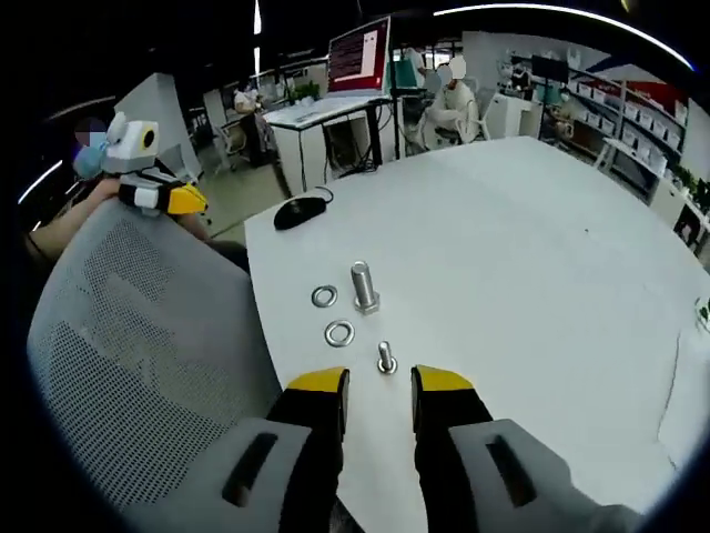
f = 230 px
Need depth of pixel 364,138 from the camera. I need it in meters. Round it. It's roughly 2.10 meters from the lens.
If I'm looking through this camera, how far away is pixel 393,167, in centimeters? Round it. 58 centimeters.
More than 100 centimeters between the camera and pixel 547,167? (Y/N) N
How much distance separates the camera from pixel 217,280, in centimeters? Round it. Its depth is about 29 centimeters.
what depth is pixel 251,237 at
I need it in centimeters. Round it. It's roughly 44 centimeters from the lens.
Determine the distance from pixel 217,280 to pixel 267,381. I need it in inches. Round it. Roughly 6 inches in a straight line.
